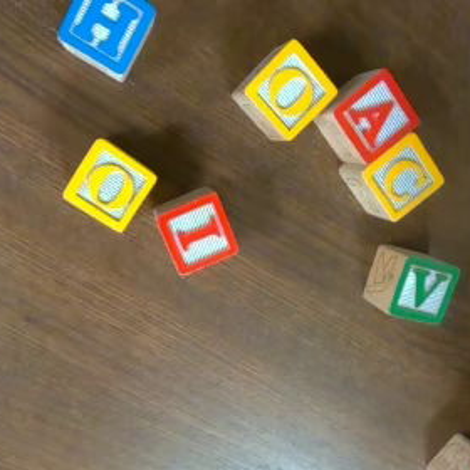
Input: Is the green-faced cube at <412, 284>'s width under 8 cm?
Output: Yes.
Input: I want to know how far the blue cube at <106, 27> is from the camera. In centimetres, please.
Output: 21.7 cm.
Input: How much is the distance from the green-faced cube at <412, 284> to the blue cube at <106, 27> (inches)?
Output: 7.1 in.
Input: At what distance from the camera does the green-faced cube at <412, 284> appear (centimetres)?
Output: 26.3 cm.
